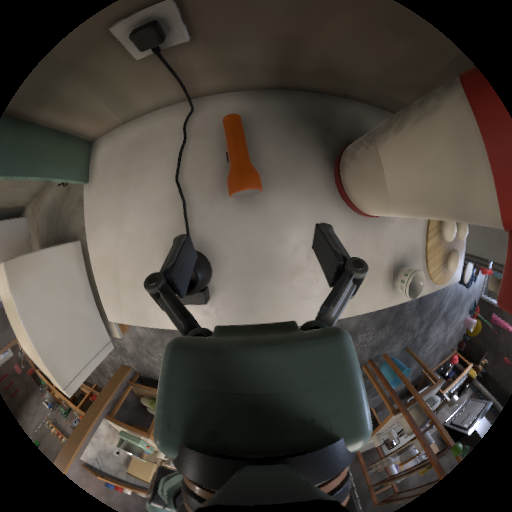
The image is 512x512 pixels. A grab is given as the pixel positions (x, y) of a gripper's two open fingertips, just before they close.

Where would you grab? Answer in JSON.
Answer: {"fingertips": [[221, 158], [254, 151]]}

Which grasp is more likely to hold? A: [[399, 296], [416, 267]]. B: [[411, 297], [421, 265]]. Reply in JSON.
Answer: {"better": "A", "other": "slips"}

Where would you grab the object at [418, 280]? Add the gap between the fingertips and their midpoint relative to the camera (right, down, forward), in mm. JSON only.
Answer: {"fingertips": [[400, 298], [414, 263]], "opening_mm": 88, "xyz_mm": [349, 58, 292]}

